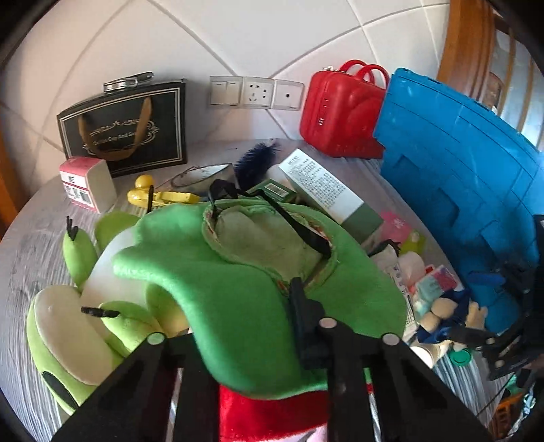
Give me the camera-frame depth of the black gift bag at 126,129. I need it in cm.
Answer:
The black gift bag at 126,129 sits about 28.2 cm away.
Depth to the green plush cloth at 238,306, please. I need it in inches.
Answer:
Its depth is about 3.5 in.
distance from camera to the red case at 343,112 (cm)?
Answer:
Close to 41.1 cm.
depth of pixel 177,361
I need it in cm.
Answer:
6.6 cm from the camera.
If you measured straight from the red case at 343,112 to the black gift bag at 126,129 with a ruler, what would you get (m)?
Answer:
Roughly 0.462 m in a straight line.
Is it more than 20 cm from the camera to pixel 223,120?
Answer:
Yes.
